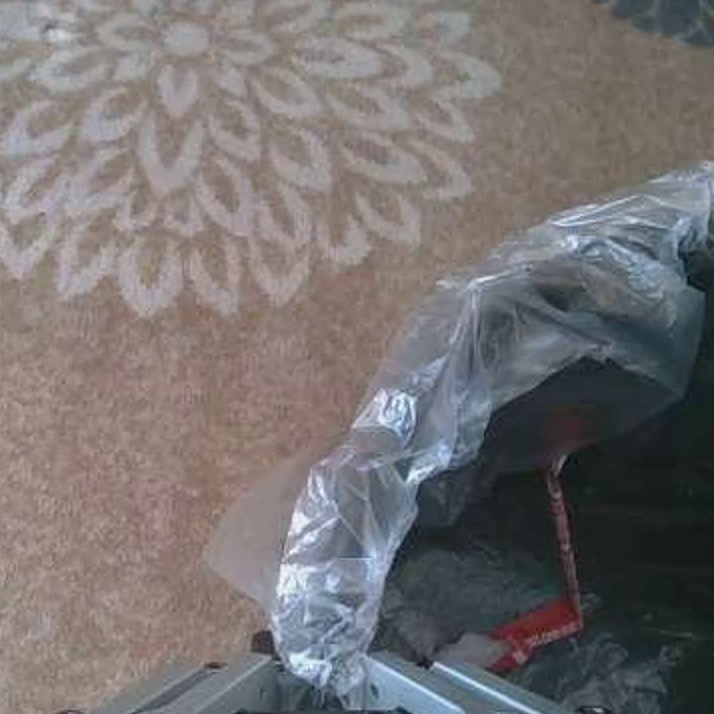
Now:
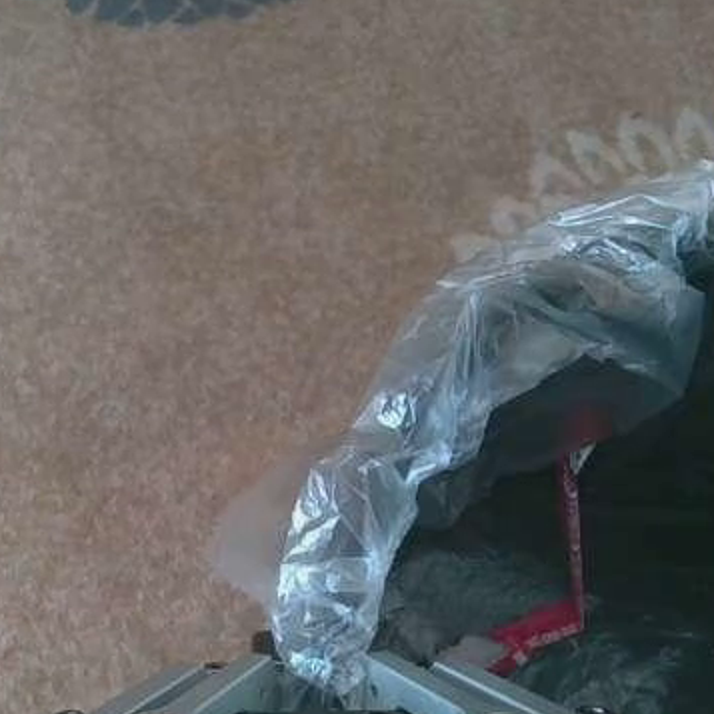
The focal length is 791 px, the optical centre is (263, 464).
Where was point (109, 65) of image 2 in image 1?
[614, 61]
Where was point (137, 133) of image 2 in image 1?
[627, 132]
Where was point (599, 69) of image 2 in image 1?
out of view
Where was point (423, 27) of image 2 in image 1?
out of view
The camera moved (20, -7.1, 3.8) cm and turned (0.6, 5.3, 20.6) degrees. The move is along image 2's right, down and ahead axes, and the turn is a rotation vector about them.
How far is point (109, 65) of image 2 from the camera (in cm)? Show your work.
Same point in image 1: (614, 61)
Lens distortion: small
Corrected for the turn = (614, 61) rotated by (-0.6, -5.3, -20.6) degrees = (375, 0)
Parallax in x = 375 - 109 = 266 px
Pixels from centre = 375 - 263 = 112 px
Depth = (focal length · move right - pixels from centre · move ahead) / parallax = (791 · 20 - 112 · 3.8) / 266 = (15820 - 425.6) / 266 = 15394.4 / 266 = 57.9 cm
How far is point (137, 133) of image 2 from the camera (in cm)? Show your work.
Same point in image 1: (627, 132)
Lens distortion: small
Corrected for the turn = (627, 132) rotated by (-0.6, -5.3, -20.6) degrees = (410, 61)
Parallax in x = 410 - 137 = 273 px
Pixels from centre = 410 - 263 = 147 px
Depth = (focal length · move right - pixels from centre · move ahead) / parallax = (791 · 20 - 147 · 3.8) / 273 = (15820 - 558.6) / 273 = 15261.4 / 273 = 55.9 cm
